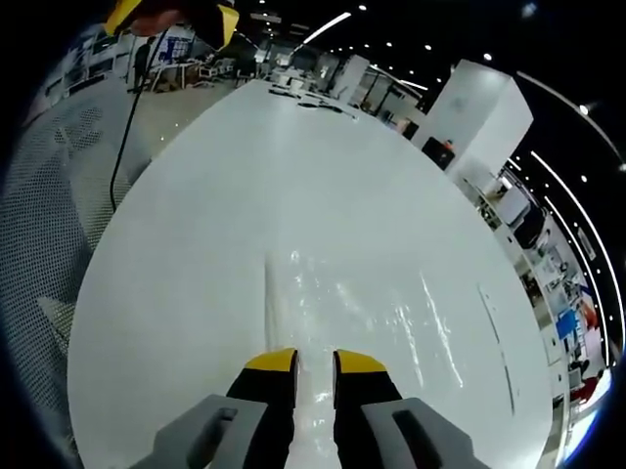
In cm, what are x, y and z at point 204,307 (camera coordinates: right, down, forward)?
(-8.1, 4.3, 13.4)

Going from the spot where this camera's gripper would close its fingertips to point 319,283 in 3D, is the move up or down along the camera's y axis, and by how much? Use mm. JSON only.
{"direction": "up", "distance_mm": 24}

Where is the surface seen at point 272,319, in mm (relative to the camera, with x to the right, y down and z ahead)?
(-32, 53, 150)

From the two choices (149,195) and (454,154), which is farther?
(454,154)

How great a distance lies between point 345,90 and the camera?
4620mm

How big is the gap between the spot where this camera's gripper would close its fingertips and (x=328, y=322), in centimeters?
3.8

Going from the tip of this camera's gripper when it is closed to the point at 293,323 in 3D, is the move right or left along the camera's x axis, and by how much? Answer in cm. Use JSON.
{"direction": "left", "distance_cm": 2.7}

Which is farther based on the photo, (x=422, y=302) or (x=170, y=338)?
(x=422, y=302)

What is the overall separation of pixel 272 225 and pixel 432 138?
9.772 feet

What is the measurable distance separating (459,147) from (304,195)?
287.6 cm

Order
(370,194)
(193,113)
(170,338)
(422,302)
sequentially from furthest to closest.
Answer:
(193,113)
(370,194)
(422,302)
(170,338)

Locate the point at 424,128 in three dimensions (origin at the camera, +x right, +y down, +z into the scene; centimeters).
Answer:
(178.9, -197.4, 256.9)

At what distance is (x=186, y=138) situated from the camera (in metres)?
0.267

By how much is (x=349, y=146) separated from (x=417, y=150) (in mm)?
829

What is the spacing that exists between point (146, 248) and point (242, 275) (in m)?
0.095

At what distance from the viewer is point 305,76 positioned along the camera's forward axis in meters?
4.074

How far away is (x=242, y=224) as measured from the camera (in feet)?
0.649

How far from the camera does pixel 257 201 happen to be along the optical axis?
22.7 cm

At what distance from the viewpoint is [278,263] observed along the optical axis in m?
0.185

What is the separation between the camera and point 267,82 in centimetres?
108.1

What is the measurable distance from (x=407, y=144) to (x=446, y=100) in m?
2.454

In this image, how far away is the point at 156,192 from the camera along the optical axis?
0.177 meters

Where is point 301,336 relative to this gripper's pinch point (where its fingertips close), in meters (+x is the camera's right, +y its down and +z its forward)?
(-0.021, 0.012, 0.022)

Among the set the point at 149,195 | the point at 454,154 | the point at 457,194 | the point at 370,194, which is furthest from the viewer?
the point at 454,154

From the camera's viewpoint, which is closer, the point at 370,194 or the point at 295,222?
the point at 295,222

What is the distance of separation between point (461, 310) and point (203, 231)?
35.1cm

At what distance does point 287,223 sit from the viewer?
222 mm
